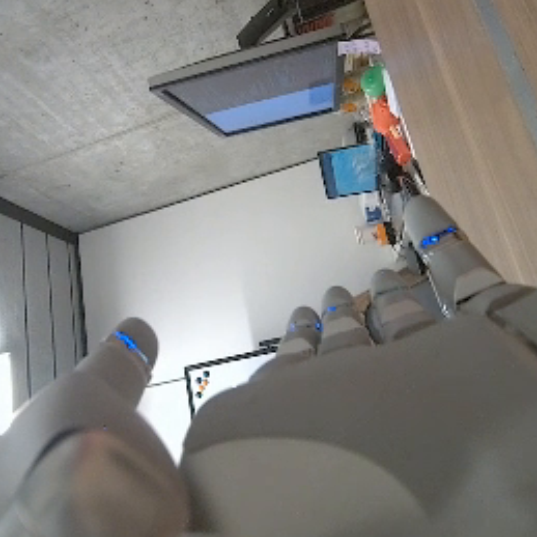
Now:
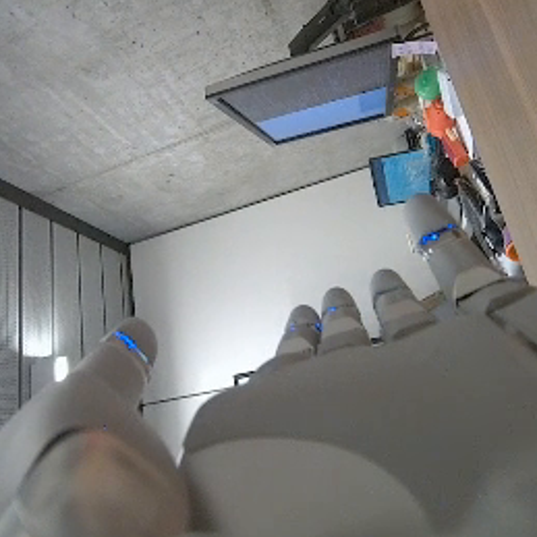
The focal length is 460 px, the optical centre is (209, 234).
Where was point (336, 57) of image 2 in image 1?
[283, 52]
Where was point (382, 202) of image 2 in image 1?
[331, 194]
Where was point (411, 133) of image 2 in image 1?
[359, 127]
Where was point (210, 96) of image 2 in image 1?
[154, 88]
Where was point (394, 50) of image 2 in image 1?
[340, 48]
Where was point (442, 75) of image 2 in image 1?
[386, 74]
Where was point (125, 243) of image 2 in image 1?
[73, 233]
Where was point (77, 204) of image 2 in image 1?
[21, 192]
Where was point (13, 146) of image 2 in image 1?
out of view
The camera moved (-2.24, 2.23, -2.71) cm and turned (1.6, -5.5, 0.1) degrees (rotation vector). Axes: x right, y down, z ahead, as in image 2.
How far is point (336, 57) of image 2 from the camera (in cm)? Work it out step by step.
Match in image 1: (283, 52)
Lens distortion: small, but non-square pixels can throw off triangulation
Estimated depth ≈ 84.3 cm
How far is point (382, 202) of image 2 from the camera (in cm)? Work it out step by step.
Match in image 1: (331, 194)
Lens distortion: small
Corrected for the turn = (331, 194) rotated by (-1.6, 5.5, -0.1) degrees = (379, 206)
Parallax in y = 206 - 202 = 4 px, too small to triangulate
Estimated depth ≈ 184.4 cm
